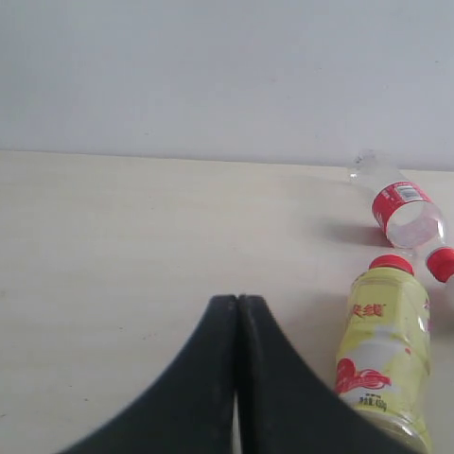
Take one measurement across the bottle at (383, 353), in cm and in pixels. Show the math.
True size ≈ 6.3 cm
Endpoints: (337, 355), (429, 353)
Size in pixels = √((429 − 337)² + (355 − 353)²) = 92 px
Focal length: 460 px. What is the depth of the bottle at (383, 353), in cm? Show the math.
Distance = focal length × true size / size in pixels = 460 × 6.3 / 92 = 31.5 cm
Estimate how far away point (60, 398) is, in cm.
32.3
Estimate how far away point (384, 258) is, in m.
0.433
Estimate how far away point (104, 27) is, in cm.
58.5
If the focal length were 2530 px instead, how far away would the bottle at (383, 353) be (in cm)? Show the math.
Distance = focal length × true size / size in pixels = 2530 × 6.3 / 92 = 173.2 cm
